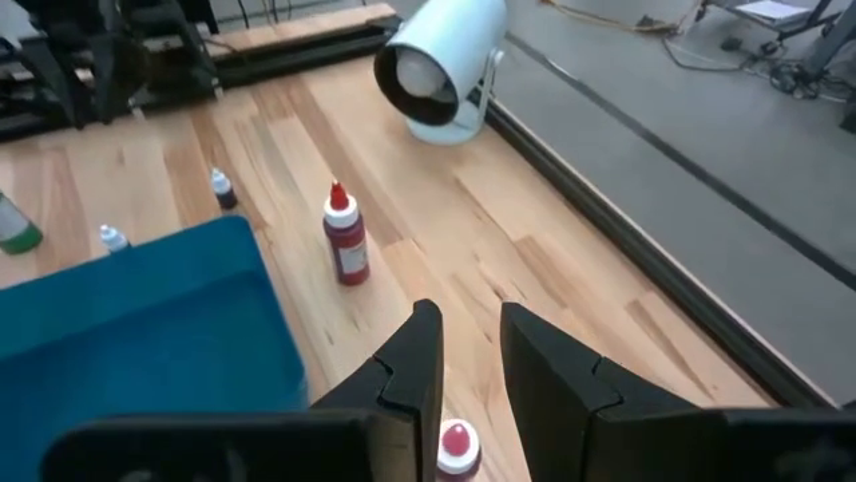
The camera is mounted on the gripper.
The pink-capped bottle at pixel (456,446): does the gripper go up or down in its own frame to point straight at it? down
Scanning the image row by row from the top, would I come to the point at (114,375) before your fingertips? no
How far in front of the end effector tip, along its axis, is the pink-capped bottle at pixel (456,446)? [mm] 91 millimetres
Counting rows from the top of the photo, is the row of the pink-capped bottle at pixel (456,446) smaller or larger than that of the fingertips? larger
